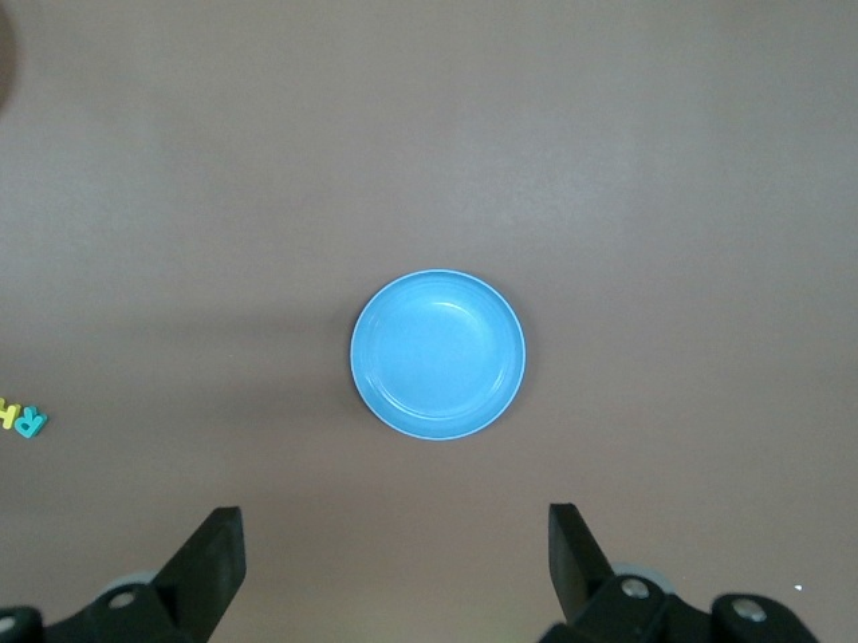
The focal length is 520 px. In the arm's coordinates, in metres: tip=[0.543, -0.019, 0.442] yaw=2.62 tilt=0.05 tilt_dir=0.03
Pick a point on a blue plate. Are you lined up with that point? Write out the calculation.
Blue plate: pixel (439, 338)
Spot straight below the gripper: (435, 321)
Error right in the picture ≈ 0.004 m
Error up in the picture ≈ -0.021 m
Picture right, in the arm's axes = (cos(yaw), sin(yaw)) = (cos(2.62), sin(2.62)) = (-0.867, 0.498)
Picture up, in the arm's axes = (-sin(yaw), cos(yaw)) = (-0.498, -0.867)
Move = error right × picture right + error up × picture up = 0.004 × (-0.867, 0.498) + (-0.021) × (-0.498, -0.867) = (0.007, 0.020) m
New position = tip + move = (0.543, -0.019) + (0.007, 0.020) = (0.550, 0.001) m
Distance to move = √(0.007² + 0.020²) = 0.021 m
Lined up (within 0.02 m)? 0.021 ≥ 0.02, so no
